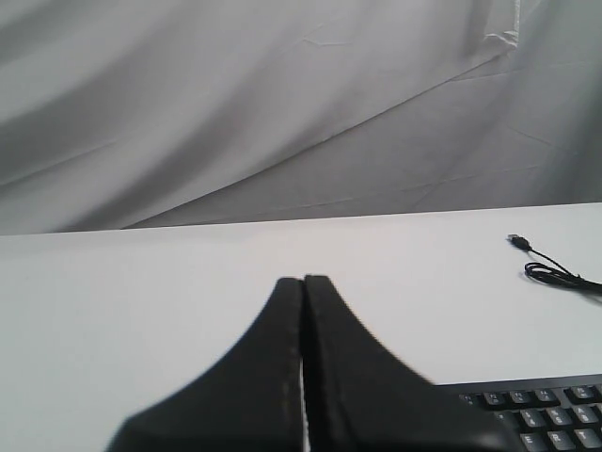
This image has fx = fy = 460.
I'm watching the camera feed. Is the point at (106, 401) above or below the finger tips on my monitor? below
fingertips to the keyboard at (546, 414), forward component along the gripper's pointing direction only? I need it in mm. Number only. 73
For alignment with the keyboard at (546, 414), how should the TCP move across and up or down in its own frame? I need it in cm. right 11.6, down 10.0
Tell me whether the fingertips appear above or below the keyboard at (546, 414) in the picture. above
